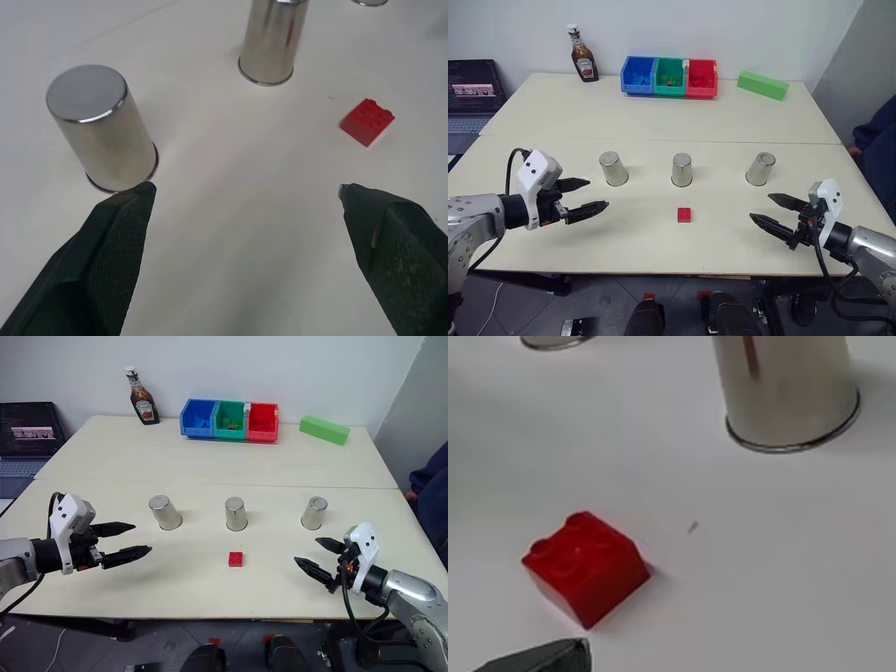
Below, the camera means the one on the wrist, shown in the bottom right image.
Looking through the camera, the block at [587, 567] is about 24.2 centimetres away.
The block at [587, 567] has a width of 3.3 centimetres.
